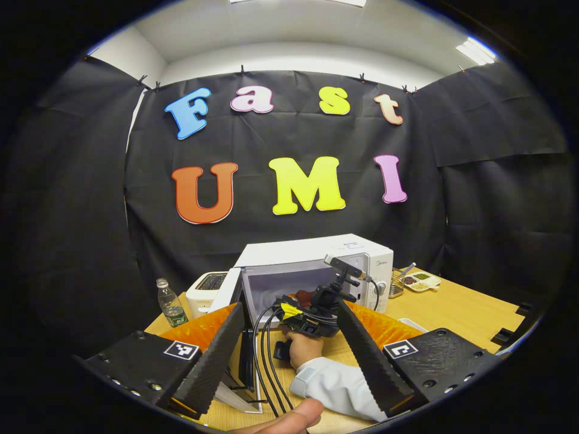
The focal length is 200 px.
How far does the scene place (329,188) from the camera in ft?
2.951

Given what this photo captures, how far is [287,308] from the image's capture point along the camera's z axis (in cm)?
33.0

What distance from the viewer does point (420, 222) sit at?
970 millimetres

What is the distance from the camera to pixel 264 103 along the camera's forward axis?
0.839 meters

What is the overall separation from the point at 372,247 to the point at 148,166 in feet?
3.405

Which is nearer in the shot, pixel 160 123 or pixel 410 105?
pixel 160 123

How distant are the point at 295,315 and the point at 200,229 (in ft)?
2.116

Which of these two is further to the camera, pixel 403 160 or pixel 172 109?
pixel 403 160

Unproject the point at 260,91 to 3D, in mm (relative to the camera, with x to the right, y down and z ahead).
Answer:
(-163, -773, 829)

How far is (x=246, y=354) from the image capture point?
29.7 cm

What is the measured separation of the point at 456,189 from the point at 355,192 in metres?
0.728

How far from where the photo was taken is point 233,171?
82.5 centimetres

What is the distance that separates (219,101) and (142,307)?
1.261m

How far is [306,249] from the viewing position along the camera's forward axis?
56.5 centimetres

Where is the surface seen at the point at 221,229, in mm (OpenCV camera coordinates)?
(-304, 61, 814)

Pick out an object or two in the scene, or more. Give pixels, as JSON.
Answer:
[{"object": "door", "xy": [245, 355]}]

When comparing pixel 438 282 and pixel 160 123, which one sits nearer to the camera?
pixel 438 282

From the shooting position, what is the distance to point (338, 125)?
2.970 feet
